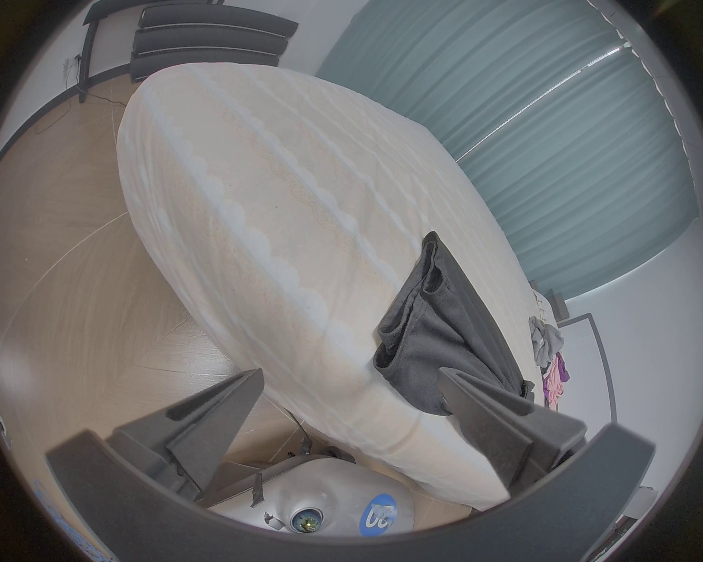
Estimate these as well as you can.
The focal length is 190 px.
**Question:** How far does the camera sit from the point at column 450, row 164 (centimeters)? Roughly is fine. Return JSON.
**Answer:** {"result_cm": 77}

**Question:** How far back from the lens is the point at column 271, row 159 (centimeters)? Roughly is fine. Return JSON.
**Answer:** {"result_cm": 14}

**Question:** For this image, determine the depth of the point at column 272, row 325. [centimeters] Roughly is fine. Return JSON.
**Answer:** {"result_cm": 13}

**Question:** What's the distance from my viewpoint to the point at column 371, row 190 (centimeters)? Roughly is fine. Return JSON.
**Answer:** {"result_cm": 21}

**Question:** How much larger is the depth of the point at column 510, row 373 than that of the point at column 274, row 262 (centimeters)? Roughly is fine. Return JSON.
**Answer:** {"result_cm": 13}

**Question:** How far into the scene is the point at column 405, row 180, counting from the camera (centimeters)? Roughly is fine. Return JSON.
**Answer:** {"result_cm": 29}

